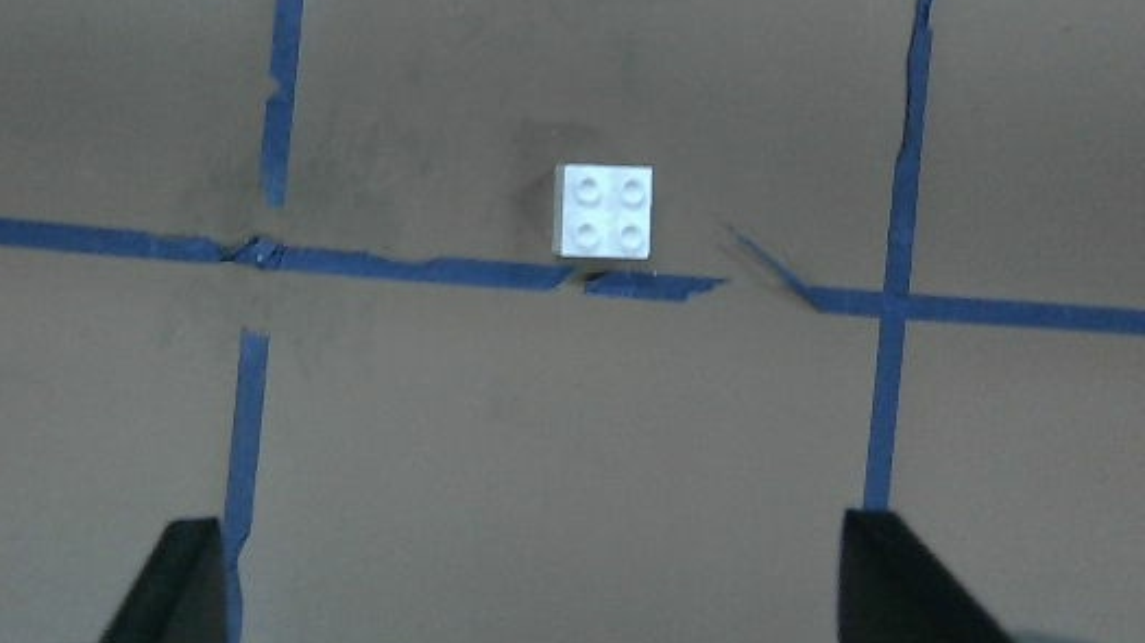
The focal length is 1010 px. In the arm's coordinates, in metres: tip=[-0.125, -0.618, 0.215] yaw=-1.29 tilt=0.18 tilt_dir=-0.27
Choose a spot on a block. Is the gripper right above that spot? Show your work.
Block: pixel (600, 201)
Where the gripper would land: (433, 354)
Error right in the image: about 0.059 m
Error up in the image: about 0.055 m
Image right, in the arm's axes = (cos(yaw), sin(yaw)) = (cos(-1.29), sin(-1.29)) = (0.277, -0.961)
Image up, in the arm's axes = (-sin(yaw), cos(yaw)) = (0.961, 0.277)
Move = error right * image right + error up * image up = 0.059 * (0.277, -0.961) + 0.055 * (0.961, 0.277) = (0.069, -0.041) m
New position = tip + move = (-0.125, -0.618) + (0.069, -0.041) = (-0.056, -0.659) m
Distance to move = sqrt(0.069^2 + (-0.041)^2) = 0.080 m
Lined up (within 0.02 m)? 0.080 >= 0.02, so no
